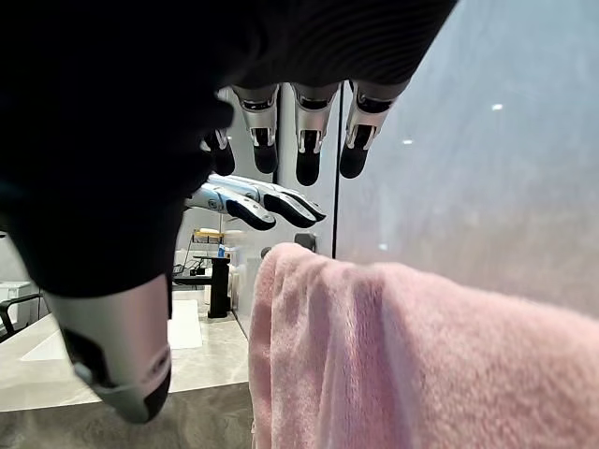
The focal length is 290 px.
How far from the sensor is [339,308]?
0.12 metres

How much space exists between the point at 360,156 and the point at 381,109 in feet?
0.11

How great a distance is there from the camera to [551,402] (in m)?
0.07

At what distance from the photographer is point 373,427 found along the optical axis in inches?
3.90

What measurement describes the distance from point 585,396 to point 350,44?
0.10 metres

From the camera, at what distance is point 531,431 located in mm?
66

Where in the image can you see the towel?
(402, 355)

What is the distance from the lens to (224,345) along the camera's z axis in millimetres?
628

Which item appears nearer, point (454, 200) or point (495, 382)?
point (495, 382)

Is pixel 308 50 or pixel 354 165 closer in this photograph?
pixel 308 50

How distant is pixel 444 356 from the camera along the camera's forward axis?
84 millimetres

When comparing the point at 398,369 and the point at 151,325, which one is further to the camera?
the point at 398,369

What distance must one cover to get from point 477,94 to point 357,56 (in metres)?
0.25

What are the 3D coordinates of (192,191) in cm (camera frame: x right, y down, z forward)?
(-2.0, -1.0, 6.4)

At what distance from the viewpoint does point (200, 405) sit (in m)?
0.45

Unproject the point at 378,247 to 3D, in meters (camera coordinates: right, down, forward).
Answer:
(0.119, 0.011, 0.370)

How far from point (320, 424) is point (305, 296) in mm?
58

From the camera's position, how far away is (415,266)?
30.7cm
